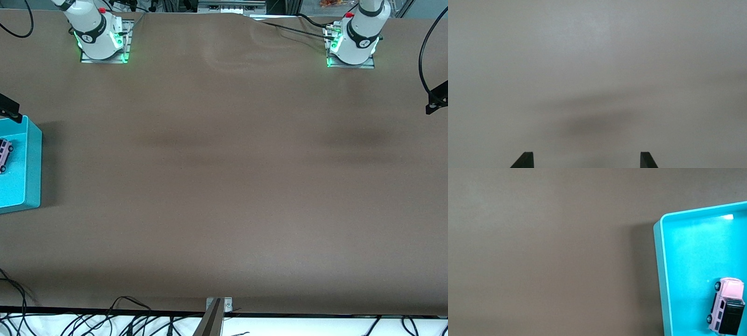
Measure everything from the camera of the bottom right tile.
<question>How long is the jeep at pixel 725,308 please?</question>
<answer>13.0 centimeters.</answer>
